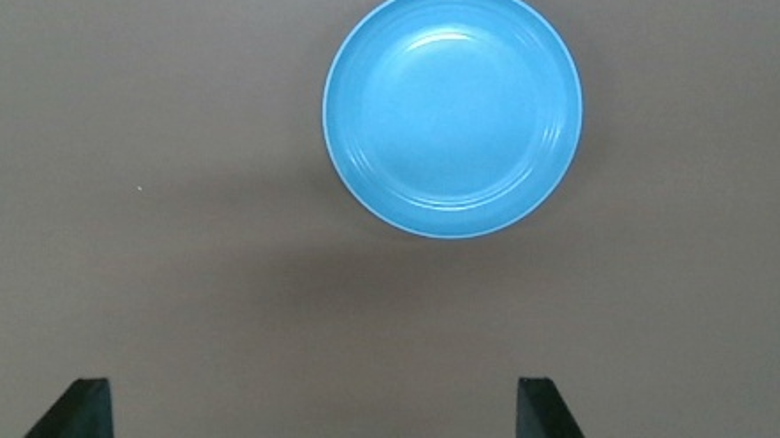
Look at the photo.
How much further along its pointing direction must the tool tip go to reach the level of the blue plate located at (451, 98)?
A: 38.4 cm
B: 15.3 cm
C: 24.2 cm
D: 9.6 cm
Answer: A: 38.4 cm
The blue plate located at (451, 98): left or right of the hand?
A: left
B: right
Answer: B: right
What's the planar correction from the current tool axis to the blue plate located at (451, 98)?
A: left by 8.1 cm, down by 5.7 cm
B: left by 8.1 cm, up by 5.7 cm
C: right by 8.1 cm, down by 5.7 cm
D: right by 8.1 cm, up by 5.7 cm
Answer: D: right by 8.1 cm, up by 5.7 cm
